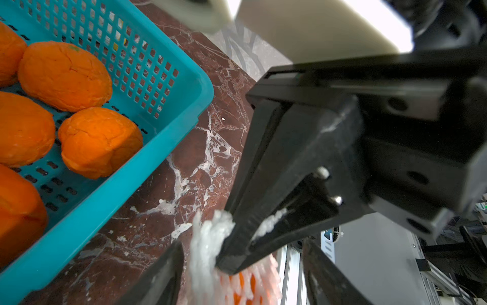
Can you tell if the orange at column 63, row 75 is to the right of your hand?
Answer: no
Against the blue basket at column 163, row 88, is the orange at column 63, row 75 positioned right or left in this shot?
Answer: left
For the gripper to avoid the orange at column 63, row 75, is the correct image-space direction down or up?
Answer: down
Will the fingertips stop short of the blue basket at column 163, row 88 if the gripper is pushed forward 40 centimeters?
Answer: no
